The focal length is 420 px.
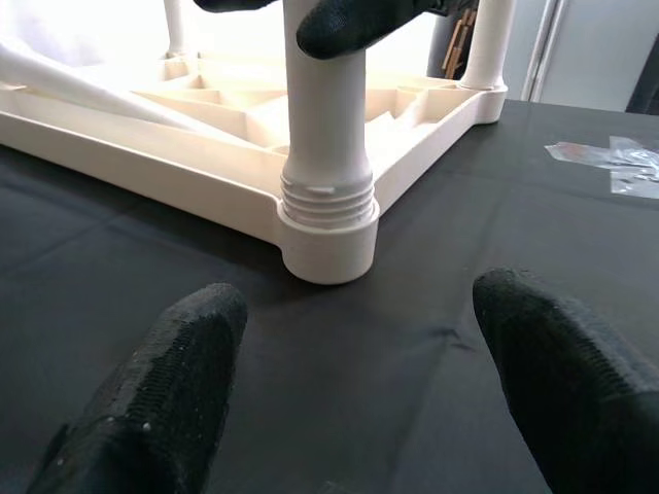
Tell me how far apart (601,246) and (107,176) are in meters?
0.355

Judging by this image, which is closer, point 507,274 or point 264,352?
point 507,274

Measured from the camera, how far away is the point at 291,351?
19.5 cm

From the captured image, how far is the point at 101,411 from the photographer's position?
57mm

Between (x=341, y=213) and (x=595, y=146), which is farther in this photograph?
(x=595, y=146)

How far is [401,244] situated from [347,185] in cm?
8.8

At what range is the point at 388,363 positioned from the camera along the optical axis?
0.193 meters

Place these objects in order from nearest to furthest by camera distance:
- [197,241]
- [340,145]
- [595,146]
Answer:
[340,145]
[197,241]
[595,146]

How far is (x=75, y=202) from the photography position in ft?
0.986

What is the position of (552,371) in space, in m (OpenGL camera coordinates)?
(0.037, -0.021, -0.070)

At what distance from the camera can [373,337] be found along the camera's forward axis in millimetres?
207

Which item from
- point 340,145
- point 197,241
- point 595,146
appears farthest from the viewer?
point 595,146

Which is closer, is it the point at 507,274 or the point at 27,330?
the point at 507,274

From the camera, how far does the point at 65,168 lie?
345 millimetres

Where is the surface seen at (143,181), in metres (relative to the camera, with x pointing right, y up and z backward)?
(-0.128, 0.045, -0.282)

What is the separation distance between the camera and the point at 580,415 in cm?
6.4

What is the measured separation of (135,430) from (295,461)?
108 millimetres

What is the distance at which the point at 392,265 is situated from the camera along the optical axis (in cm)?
25.6

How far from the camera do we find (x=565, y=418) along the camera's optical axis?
0.067 metres

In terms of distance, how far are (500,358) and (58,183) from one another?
35.1 cm

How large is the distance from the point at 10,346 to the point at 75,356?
0.109ft

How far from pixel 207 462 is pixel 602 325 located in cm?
7.2

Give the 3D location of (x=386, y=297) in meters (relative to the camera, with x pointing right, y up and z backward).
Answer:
(0.030, -0.028, -0.231)
